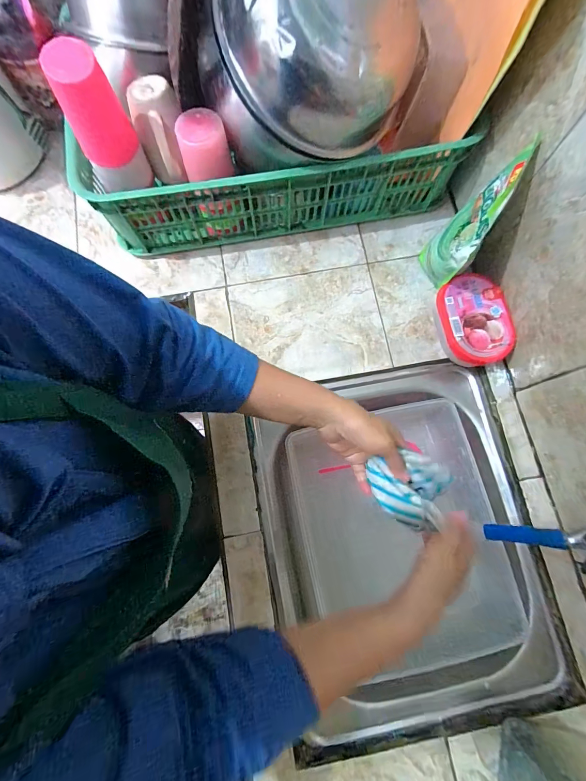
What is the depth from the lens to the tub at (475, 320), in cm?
54.2
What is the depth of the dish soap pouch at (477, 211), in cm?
50.2
